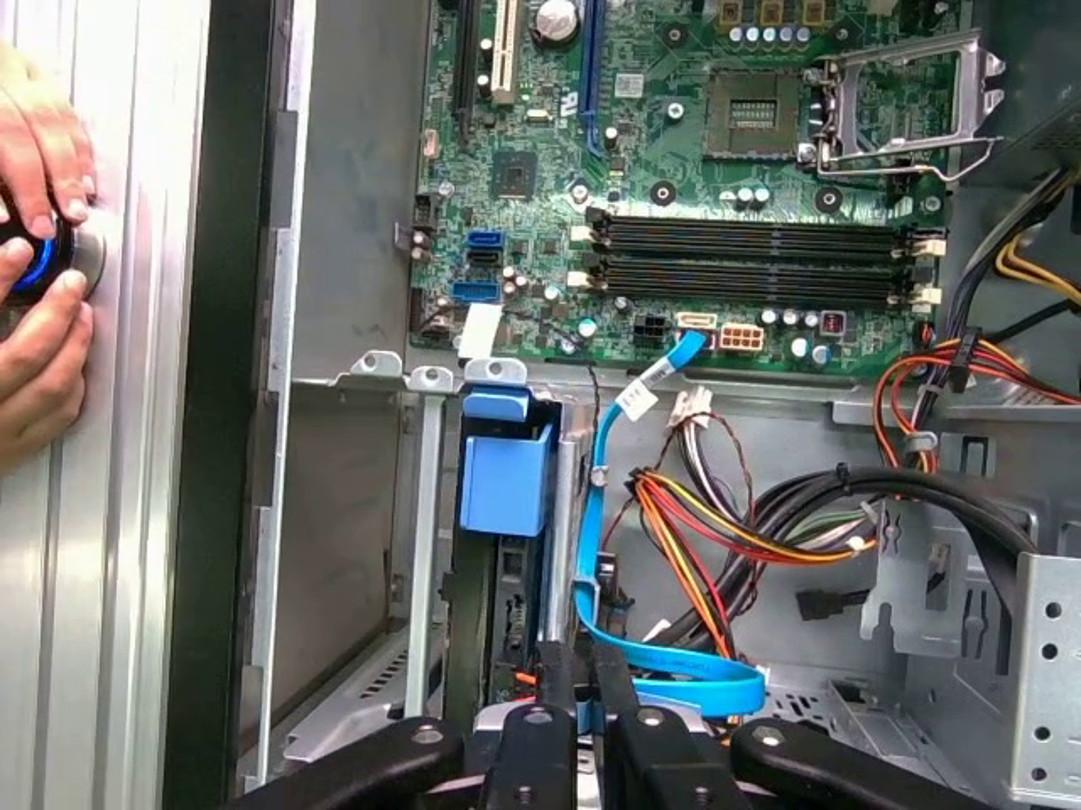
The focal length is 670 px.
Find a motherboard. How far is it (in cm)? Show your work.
Pixel: (632, 184)
Edge pixels: (419, 168), (947, 191)
Apparent size = sqrt((947 - 419)^2 + (191 - 168)^2) = 529 px
Real size ≈ 24.6 cm
Depth = focal length * real size / apparent size = 670 * 24.6 / 529 = 31.2 cm
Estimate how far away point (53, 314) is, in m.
0.349
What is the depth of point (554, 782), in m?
0.091
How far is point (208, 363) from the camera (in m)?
0.178
